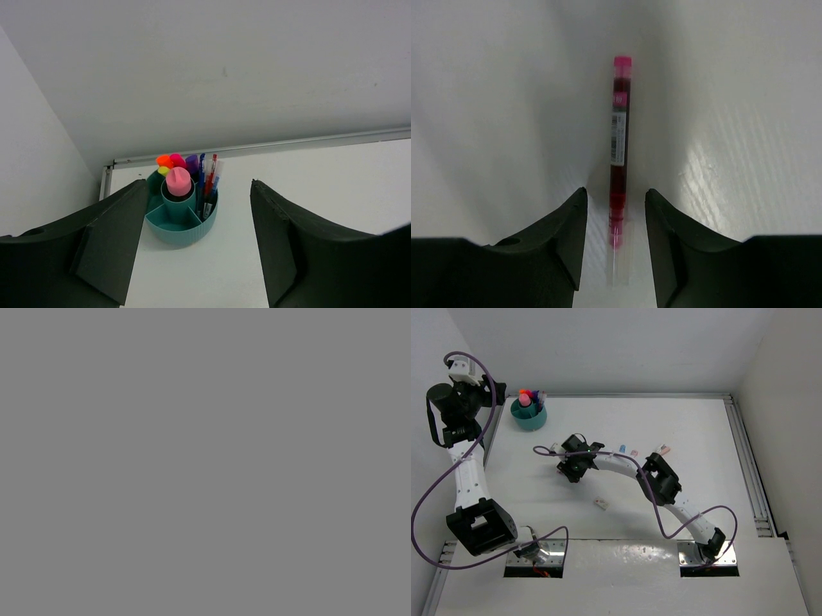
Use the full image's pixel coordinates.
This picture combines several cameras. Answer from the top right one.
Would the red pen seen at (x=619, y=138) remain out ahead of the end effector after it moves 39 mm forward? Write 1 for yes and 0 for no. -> 0
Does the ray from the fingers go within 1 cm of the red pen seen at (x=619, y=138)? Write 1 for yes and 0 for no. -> 0
